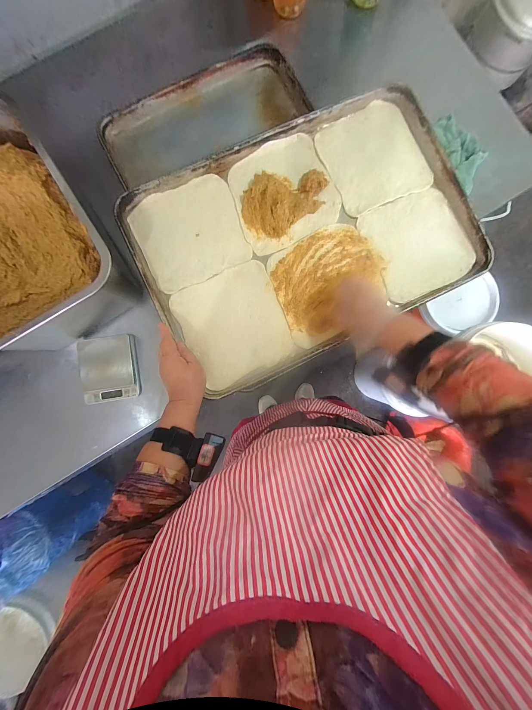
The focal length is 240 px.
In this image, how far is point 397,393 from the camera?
0.35 meters

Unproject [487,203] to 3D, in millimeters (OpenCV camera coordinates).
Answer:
(502, -344, 555)

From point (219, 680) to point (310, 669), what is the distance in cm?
5.0

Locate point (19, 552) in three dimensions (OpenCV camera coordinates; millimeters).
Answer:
(-834, 670, 827)

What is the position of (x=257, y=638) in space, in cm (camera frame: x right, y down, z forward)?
(-0.5, 16.6, 14.3)

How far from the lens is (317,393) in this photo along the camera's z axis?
4.239 feet

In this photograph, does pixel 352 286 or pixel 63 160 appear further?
pixel 63 160

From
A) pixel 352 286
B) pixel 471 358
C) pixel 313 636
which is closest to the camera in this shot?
pixel 313 636

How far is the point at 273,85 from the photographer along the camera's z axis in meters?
0.51

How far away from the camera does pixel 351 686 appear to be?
0.12 meters

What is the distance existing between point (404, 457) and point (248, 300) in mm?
345

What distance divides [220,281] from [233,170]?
217mm

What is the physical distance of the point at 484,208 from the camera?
55.5 cm

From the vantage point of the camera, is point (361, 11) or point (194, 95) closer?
point (194, 95)

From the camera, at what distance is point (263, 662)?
0.13 metres

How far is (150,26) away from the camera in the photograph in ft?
1.82

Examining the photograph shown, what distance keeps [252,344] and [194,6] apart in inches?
30.54

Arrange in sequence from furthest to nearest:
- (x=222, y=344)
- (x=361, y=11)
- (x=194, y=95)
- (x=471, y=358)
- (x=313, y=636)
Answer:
(x=361, y=11) > (x=194, y=95) > (x=222, y=344) > (x=471, y=358) > (x=313, y=636)

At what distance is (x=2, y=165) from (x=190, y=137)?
320 mm

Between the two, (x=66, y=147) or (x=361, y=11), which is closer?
(x=66, y=147)

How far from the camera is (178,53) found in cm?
55.4

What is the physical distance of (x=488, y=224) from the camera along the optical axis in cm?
141.0

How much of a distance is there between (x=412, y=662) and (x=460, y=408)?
0.24 meters
